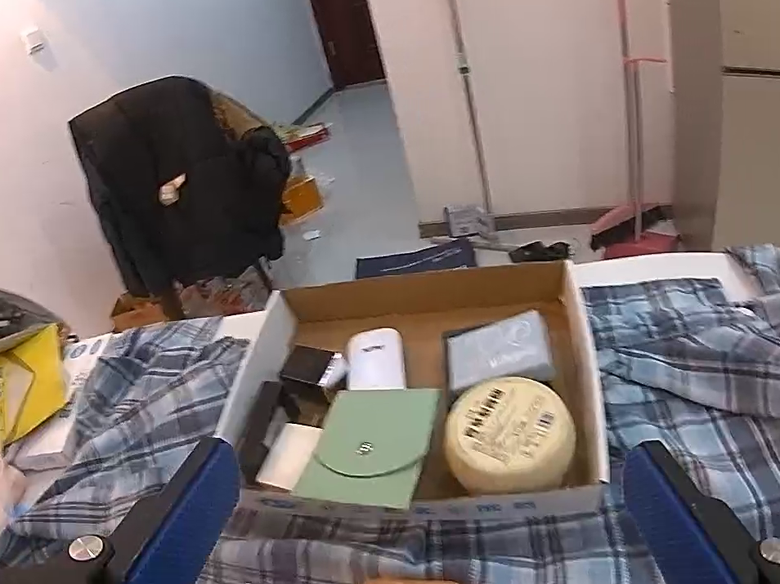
> Moving sideways, through which edge could the round yellow tin at pixel (508, 434) leave the frame only after the longer trip: left or right? Format: JSON
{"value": "left"}
> If this photo were mirrored left-to-right, would the grey packet at pixel (499, 349) appear on the right or left of the white bottle at pixel (374, 361)? Format: JSON
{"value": "left"}
> From the camera's view, does putting your hand on the left side of the grey packet at pixel (499, 349) and pushing move the grey packet at pixel (499, 349) toward the green pouch at pixel (367, 449)? Format: JSON
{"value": "no"}
